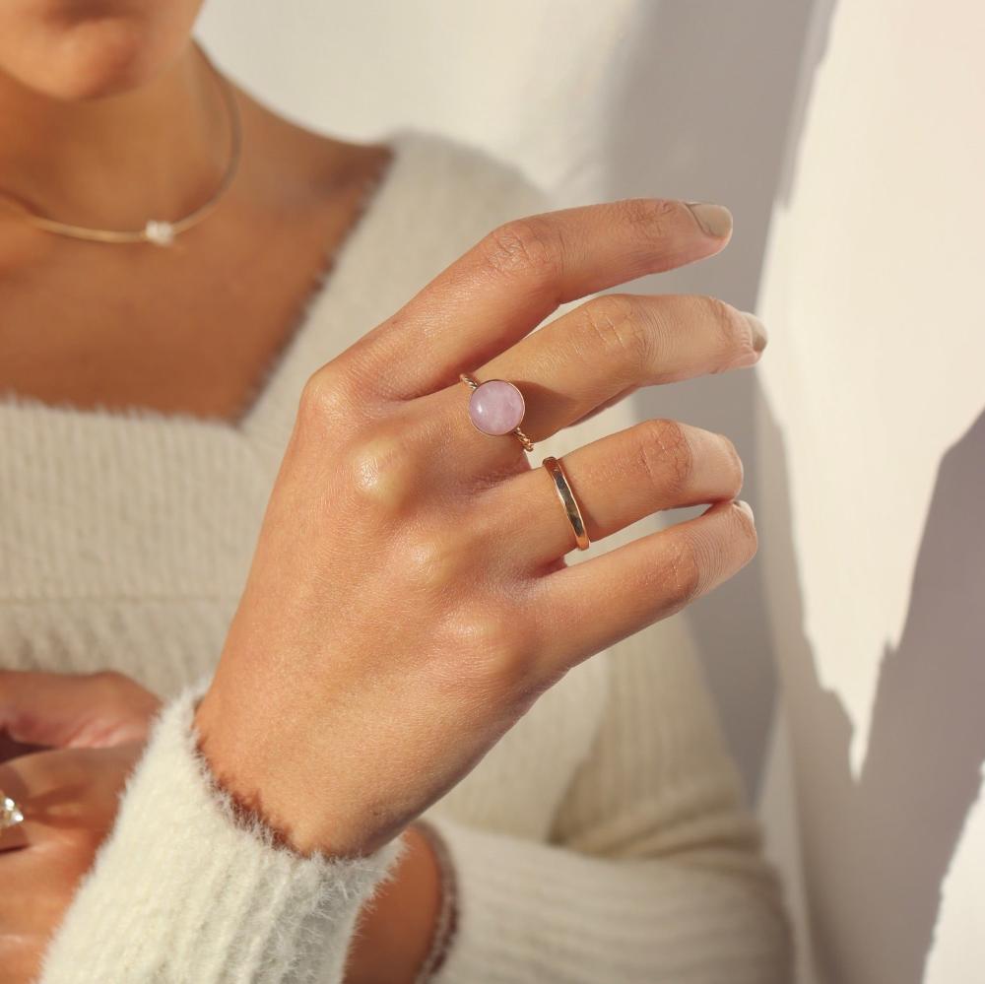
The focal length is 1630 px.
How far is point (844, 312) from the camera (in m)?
0.392
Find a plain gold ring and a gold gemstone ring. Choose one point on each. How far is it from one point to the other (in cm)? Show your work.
Plain gold ring: pixel (567, 500), depth: about 30.6 cm
Gold gemstone ring: pixel (496, 408), depth: about 30.2 cm
Gap across the image: about 2.2 cm
Depth gap = 30.6 - 30.2 = 0.4 cm
Straight-line distance = sqrt(gap across the image^2 + depth gap^2) = sqrt(2.2^2 + 0.4^2) = 2.2 cm
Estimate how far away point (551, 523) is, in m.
0.308
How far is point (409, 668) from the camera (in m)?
0.316
